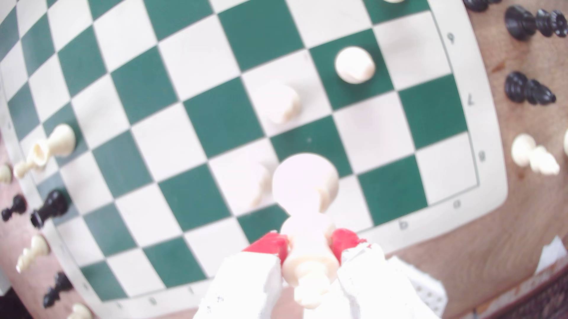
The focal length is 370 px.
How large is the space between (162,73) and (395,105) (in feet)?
0.426

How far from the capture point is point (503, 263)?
22.7 cm

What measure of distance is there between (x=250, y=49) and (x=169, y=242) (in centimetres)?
13.0

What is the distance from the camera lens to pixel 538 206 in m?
0.213

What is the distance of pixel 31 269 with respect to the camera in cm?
23.4

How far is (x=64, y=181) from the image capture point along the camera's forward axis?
20.6 cm

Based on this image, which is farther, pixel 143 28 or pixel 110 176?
pixel 110 176

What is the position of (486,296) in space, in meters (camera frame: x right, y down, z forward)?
(0.150, 0.104, 0.236)

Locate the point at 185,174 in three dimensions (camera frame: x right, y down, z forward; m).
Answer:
(-0.066, 0.005, 0.205)

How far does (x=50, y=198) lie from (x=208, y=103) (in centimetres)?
13.8

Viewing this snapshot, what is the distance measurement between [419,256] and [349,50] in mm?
139

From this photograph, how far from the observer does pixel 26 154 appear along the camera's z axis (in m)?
0.199

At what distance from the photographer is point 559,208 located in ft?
0.701

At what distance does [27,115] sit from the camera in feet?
0.619

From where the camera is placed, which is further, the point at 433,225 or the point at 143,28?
the point at 433,225

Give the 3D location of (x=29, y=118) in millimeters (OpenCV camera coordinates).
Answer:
(-195, -36, 189)

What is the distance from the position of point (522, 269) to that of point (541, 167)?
0.109 m

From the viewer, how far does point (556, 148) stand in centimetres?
19.9

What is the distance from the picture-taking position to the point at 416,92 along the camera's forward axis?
0.622 ft

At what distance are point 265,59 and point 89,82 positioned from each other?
0.112m

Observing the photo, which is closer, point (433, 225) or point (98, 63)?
point (98, 63)
